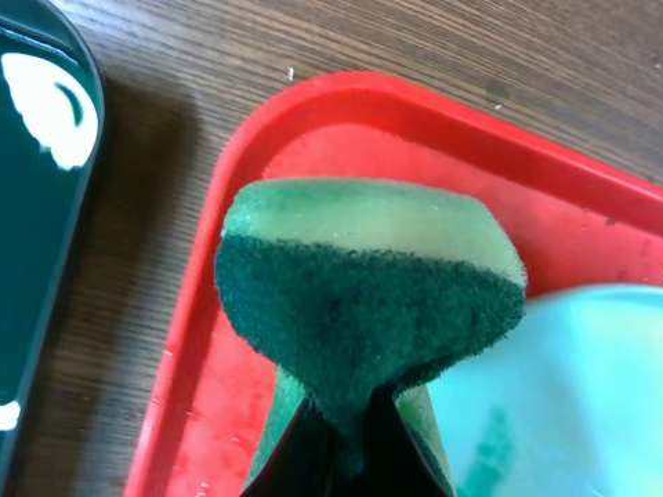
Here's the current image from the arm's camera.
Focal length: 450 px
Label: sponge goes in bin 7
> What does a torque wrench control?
How tightly a fastener is turned
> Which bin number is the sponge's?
The sponge goes in bin 7.
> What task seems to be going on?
Moving or using a sponge
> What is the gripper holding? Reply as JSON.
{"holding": "sponge"}
> Looking at this photo, is pixel (564, 290) or pixel (170, 72) farther from where the picture was taken?
Pixel (564, 290)
> Checking: how far is the green sponge at (370, 282) from my camera right now? No need to be exact. Spell it out.
Seven centimetres
> Give me the depth of pixel (328, 445). No need to be exact. Spell it out.
Seven centimetres
> Which is closest to the camera between pixel (25, 334) and pixel (307, 347)?
Pixel (307, 347)
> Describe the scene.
A dark gripper pinches a green sponge with a paler layer above a red tray. A light blue, rounded dish sits in the tray at the right, and part of a shiny dark green object is at the left. Everything is on a dark wood-grain surface.
